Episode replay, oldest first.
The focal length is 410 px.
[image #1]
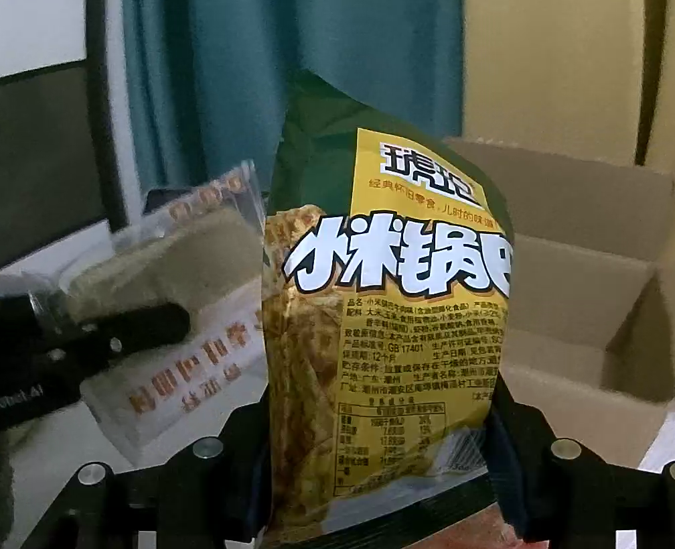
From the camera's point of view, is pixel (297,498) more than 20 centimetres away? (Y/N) N.
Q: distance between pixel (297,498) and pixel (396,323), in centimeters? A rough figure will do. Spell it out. Five centimetres.
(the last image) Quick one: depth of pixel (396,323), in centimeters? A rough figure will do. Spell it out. Nine centimetres.
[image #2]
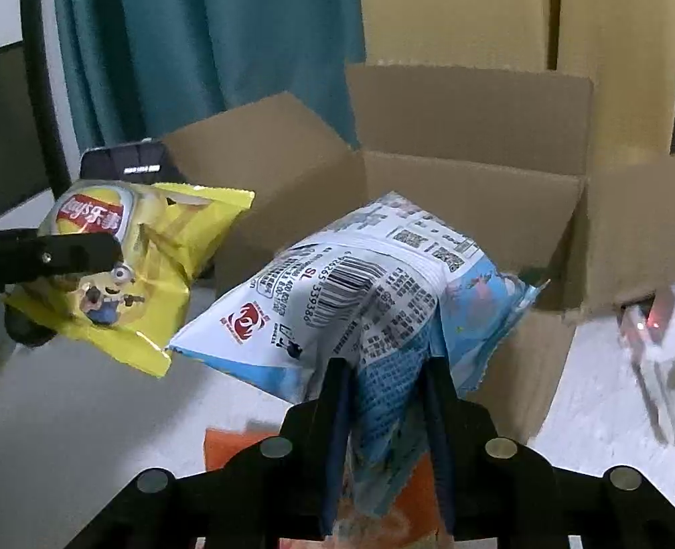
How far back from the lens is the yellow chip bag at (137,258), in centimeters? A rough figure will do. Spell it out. Nineteen centimetres.
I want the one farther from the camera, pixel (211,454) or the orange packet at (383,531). Pixel (211,454).
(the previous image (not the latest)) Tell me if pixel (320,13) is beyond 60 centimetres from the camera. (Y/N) N.
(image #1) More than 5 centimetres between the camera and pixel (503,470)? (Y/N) Y.
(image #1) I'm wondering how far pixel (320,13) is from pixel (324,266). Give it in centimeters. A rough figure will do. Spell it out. Forty-one centimetres.
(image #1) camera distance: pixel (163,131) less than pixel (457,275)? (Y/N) N.
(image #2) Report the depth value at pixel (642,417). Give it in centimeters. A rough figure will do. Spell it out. Twenty-six centimetres.
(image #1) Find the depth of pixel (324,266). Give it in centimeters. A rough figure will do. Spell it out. Nine centimetres.
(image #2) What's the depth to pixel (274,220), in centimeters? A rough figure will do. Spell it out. Thirty-eight centimetres.
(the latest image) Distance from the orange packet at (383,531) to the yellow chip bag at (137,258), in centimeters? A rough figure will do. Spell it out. Twenty centimetres.
